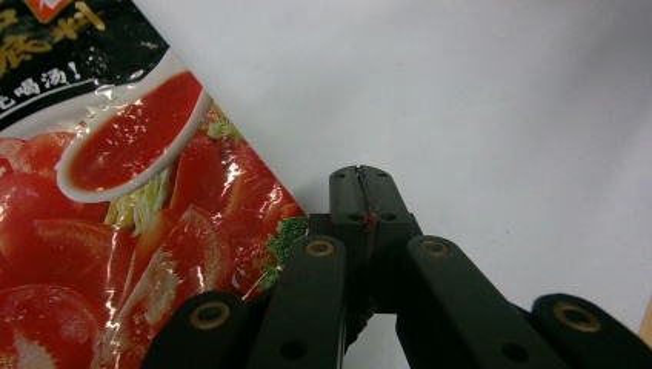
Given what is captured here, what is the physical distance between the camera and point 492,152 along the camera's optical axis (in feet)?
0.470

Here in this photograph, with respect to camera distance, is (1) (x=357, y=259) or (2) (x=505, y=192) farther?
(2) (x=505, y=192)

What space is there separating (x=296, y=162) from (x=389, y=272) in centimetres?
6.5

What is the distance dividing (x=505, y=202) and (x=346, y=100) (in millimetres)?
78

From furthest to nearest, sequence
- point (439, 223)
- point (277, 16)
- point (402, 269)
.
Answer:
point (277, 16), point (439, 223), point (402, 269)

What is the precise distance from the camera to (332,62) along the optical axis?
149 mm

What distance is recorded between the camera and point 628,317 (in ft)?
0.414

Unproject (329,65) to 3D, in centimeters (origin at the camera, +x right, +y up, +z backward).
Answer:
(0.2, 5.3, -14.8)

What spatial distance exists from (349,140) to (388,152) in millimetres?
17

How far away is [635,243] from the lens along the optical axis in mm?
137

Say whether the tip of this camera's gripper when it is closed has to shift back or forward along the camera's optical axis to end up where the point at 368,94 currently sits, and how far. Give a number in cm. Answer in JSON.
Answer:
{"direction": "forward", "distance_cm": 3.2}

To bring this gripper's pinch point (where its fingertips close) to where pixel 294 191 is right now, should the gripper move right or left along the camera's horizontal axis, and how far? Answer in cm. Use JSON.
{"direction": "left", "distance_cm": 2.2}

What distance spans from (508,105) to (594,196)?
0.174ft

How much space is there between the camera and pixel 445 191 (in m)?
0.135

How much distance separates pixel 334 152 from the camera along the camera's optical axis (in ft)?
0.440

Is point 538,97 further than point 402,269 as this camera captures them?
Yes

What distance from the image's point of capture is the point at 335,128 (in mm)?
138

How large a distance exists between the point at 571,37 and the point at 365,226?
17.4 cm

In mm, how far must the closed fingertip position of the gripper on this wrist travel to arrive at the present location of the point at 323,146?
33

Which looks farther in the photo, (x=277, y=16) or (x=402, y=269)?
(x=277, y=16)

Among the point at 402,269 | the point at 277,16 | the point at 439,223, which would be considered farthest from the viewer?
the point at 277,16

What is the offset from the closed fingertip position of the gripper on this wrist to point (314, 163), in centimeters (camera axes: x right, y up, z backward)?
(-1.4, 1.6, -1.8)

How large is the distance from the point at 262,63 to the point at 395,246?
0.103m

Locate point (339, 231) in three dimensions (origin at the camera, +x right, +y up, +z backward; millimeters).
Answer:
(3, -11, -79)

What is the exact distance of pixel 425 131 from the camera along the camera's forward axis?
0.468 ft

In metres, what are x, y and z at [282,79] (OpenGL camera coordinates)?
(-0.019, 0.045, -0.143)

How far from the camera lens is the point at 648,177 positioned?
0.488ft
